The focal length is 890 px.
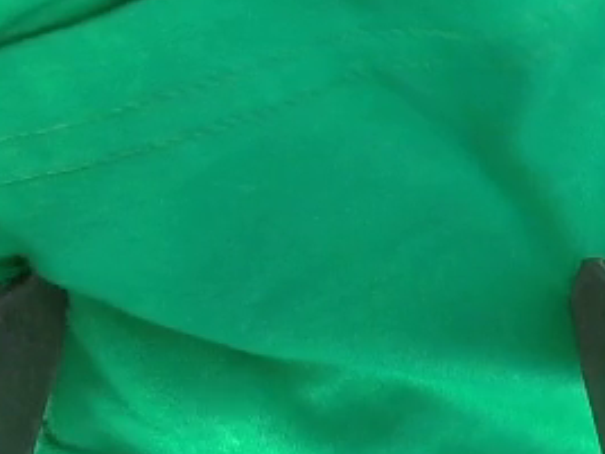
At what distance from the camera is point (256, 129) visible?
13.4 centimetres

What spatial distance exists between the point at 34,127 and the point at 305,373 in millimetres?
58

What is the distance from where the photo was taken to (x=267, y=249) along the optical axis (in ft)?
0.456

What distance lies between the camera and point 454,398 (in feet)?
0.496

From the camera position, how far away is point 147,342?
0.144m

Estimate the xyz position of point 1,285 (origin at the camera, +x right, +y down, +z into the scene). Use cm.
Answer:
(-4.2, 0.8, 12.5)

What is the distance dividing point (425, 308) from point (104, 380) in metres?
0.053

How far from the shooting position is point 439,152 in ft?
0.455

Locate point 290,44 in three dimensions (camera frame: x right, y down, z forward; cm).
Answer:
(-0.2, -2.8, 13.2)

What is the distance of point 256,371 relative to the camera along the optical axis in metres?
0.147

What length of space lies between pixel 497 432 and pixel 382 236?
4.2 cm

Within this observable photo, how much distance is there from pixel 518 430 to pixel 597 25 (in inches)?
2.74

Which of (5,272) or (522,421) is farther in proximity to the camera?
(522,421)

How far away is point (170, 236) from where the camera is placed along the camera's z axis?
13.7 centimetres

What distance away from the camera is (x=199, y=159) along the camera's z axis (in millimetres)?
134

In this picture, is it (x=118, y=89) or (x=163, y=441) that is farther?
(x=163, y=441)

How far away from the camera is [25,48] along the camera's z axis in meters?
0.128

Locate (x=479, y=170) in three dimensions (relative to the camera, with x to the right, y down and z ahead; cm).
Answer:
(2.8, -0.9, 14.0)

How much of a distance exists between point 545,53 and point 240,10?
0.155 feet

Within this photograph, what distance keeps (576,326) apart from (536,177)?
0.085ft
